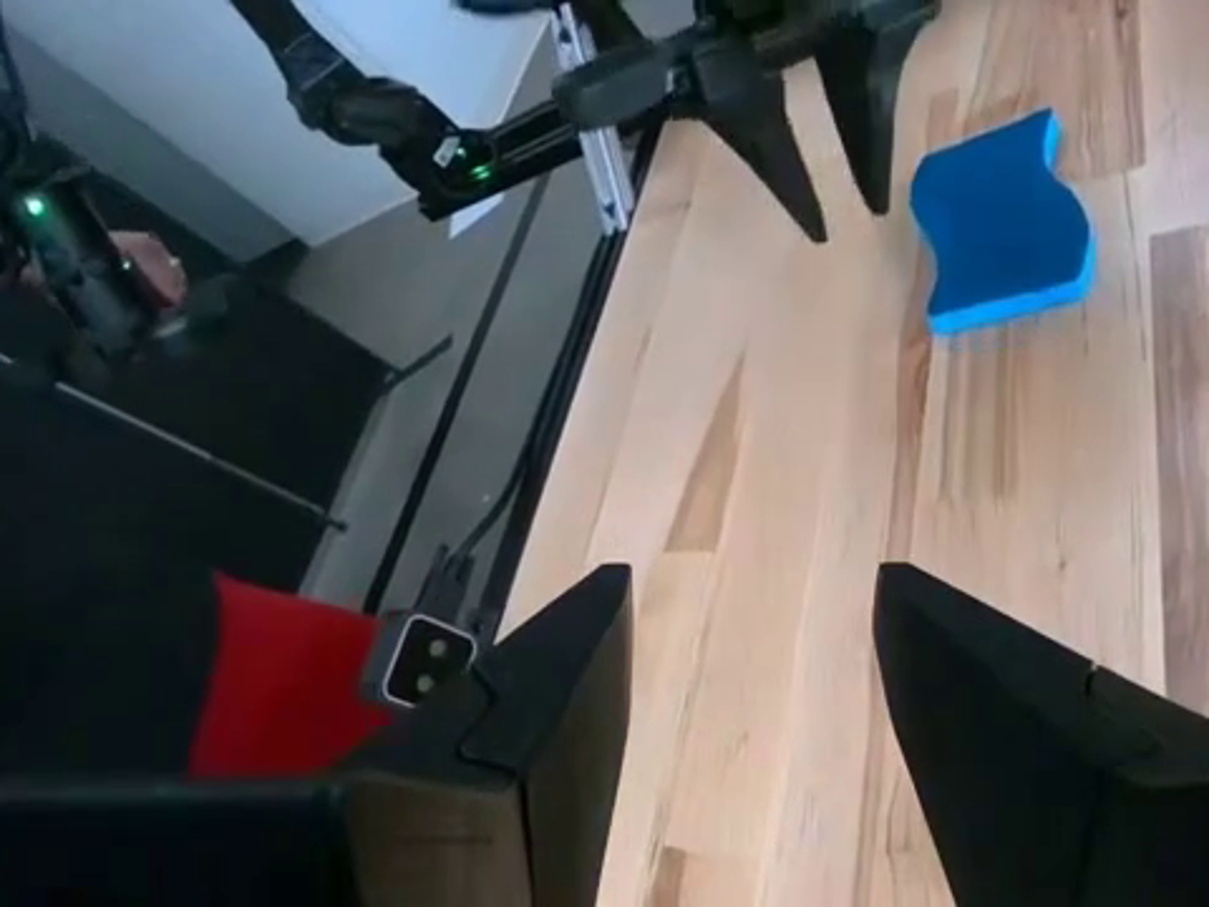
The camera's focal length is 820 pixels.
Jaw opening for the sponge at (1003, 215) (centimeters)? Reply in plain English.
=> Width-wise, the sponge at (1003, 215) comes in at 6.8 centimeters.
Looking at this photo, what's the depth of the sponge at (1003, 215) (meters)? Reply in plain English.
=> The estimated depth of the sponge at (1003, 215) from the camera is 0.363 meters.
